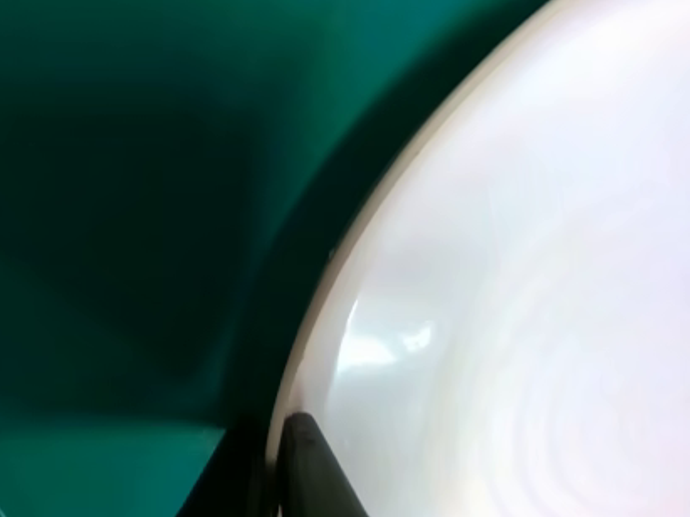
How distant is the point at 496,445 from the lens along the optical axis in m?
0.112

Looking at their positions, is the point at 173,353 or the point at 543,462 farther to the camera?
the point at 543,462

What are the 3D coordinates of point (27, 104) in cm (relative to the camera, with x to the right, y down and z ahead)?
(-4.5, -2.2, 7.2)

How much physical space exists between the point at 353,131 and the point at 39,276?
0.178ft

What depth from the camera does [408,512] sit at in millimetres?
111

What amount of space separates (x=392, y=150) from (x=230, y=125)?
0.085 feet

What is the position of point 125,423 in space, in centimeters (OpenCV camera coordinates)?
(-3.9, 3.0, 9.4)

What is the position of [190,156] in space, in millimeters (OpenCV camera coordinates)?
(-24, -16, 81)

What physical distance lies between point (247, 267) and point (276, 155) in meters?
0.019

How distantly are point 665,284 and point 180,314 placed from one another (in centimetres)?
9.0

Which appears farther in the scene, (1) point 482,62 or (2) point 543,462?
(2) point 543,462

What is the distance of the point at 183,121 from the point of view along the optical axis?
0.079 metres

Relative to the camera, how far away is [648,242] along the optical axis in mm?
106

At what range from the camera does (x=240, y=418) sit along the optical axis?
3.52 inches

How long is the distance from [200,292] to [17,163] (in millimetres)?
34

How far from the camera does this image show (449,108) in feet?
0.290

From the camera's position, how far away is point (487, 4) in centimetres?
8.4

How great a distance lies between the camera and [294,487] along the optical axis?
68 mm

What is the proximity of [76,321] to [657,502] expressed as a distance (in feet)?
0.420

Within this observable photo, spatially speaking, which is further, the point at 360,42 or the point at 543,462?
the point at 543,462

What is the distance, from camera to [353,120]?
8.4 cm
